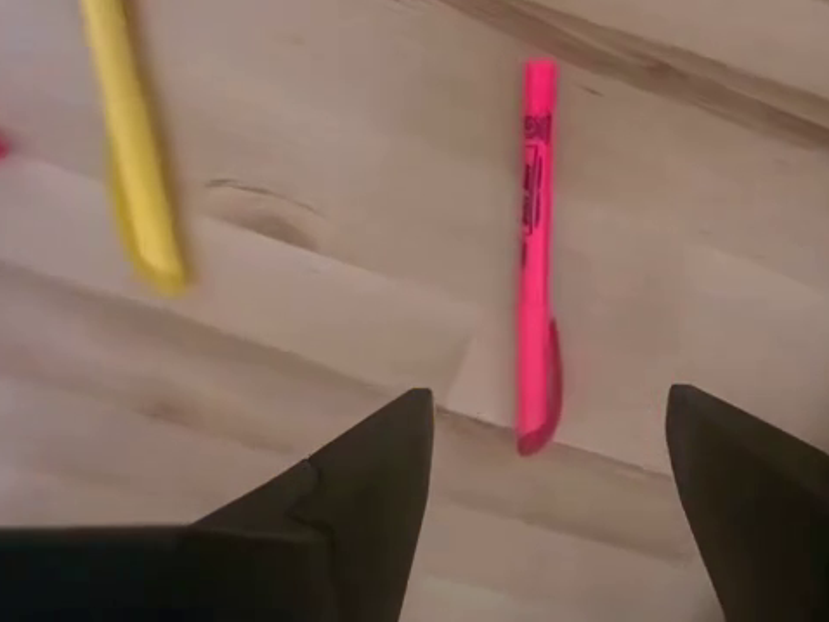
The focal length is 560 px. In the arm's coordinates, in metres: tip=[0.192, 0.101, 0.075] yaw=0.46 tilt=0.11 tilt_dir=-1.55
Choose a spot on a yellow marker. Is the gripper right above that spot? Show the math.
Yellow marker: at (132, 146)
Spot straight below the gripper: (545, 258)
Error right in the image ≈ -0.128 m
Error up in the image ≈ 0.035 m
Image right, in the arm's axes = (cos(yaw), sin(yaw)) = (cos(0.46), sin(0.46)) = (0.896, 0.444)
Image up, in the arm's axes = (-sin(yaw), cos(yaw)) = (-0.444, 0.896)
Move = error right × image right + error up × image up = -0.128 × (0.896, 0.444) + 0.035 × (-0.444, 0.896) = (-0.130, -0.025) m
Target = tip + move = (0.192, 0.101) + (-0.130, -0.025) = (0.062, 0.076) m
Length of the move = √((-0.130)² + (-0.025)²) = 0.132 m
Lined up (within 0.02 m)? 0.132 ≥ 0.02, so no
